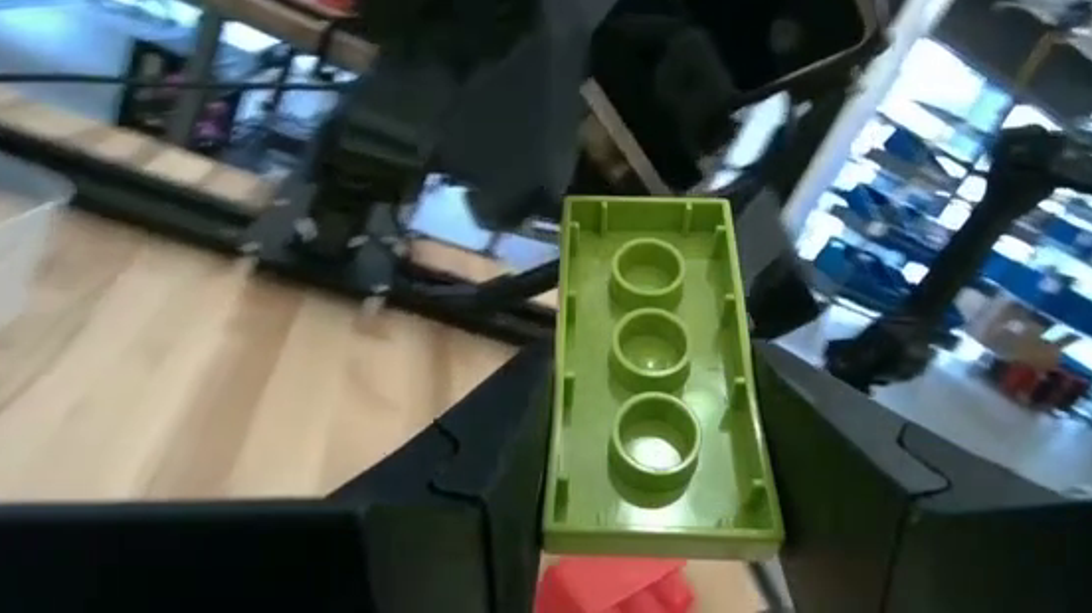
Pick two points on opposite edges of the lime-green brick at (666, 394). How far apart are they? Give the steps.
Physical span ~ 6.2 cm
Endpoints: (662, 556), (671, 198)
Span in the image = sqrt((671 - 662)**2 + (556 - 198)**2) = 358 px
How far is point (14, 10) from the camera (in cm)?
295.3
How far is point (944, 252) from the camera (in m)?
0.725
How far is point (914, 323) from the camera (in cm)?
70.6
